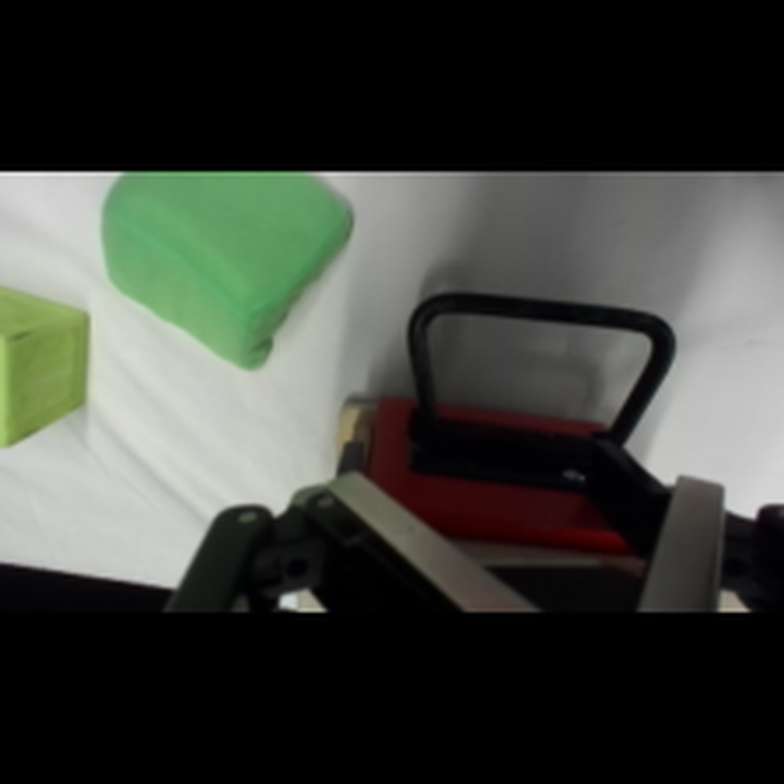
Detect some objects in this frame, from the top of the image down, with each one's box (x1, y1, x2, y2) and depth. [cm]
- green foam block: [102, 172, 354, 368]; 17.3 cm
- green foam block: [0, 287, 88, 448]; 20.1 cm

